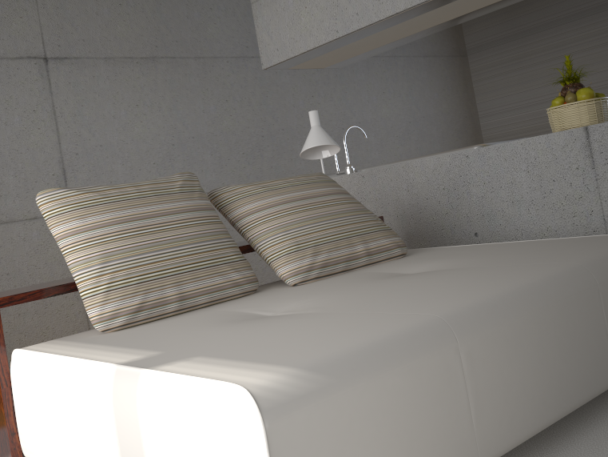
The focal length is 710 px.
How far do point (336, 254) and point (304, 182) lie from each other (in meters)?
0.52

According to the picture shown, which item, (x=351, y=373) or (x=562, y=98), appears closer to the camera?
(x=351, y=373)

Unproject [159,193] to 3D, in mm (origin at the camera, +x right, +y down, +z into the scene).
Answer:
(-636, -154, 3076)

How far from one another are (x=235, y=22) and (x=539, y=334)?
5097 millimetres

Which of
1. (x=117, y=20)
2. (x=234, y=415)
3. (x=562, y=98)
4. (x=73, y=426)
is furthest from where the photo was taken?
(x=117, y=20)

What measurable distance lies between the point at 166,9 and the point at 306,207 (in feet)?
11.3

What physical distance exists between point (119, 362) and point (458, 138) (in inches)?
282

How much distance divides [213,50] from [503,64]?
3.93m

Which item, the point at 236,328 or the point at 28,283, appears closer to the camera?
the point at 236,328

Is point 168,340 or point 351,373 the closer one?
point 351,373

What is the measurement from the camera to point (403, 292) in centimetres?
245

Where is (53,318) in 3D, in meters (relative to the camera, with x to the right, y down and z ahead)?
(-1.87, 0.67, 5.23)

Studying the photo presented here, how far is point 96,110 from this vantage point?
556cm

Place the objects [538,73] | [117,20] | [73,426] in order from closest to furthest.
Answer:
[73,426], [117,20], [538,73]

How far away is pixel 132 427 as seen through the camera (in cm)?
192

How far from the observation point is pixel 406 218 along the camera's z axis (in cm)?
472

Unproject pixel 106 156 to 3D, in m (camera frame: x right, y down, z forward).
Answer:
(-1.59, -0.58, 5.60)

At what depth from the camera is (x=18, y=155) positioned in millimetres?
5134

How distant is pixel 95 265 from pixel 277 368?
132 centimetres

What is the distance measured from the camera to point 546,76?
26.8 ft

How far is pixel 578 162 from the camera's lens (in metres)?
3.79

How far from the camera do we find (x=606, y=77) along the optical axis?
7.69 meters

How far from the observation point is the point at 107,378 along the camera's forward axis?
2.03 m
